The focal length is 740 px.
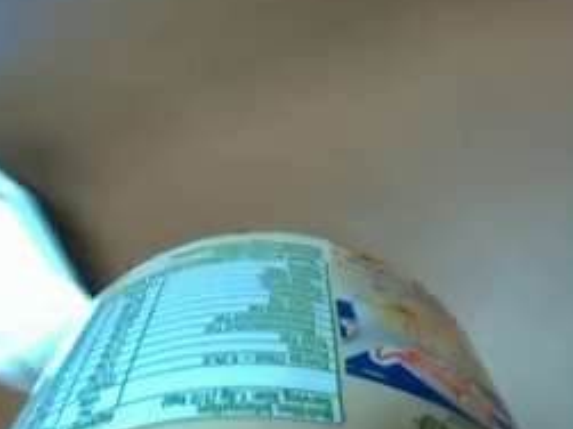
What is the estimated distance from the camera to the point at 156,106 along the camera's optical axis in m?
0.53

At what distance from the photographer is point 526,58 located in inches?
18.41

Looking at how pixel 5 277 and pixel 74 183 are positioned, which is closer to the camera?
pixel 5 277

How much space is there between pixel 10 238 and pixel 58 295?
4.8 centimetres

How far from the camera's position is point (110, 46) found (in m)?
0.46

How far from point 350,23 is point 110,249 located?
0.23 meters

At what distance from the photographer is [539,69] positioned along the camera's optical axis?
46.3cm

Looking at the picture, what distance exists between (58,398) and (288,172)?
16.52 inches

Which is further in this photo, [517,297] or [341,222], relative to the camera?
[341,222]

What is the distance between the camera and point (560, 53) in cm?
46.1

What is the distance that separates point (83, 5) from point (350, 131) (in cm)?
18.3

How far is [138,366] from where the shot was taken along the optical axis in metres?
0.08

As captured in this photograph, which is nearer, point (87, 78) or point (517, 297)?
point (517, 297)

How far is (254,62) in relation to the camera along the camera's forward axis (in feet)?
1.67

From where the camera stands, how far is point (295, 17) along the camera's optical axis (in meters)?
0.47

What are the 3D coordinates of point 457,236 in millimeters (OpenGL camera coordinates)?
(102, -14, -447)

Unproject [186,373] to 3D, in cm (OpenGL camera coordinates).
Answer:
(-1.1, -1.7, -7.7)

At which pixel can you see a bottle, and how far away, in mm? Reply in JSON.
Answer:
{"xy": [254, 425], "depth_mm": 67}
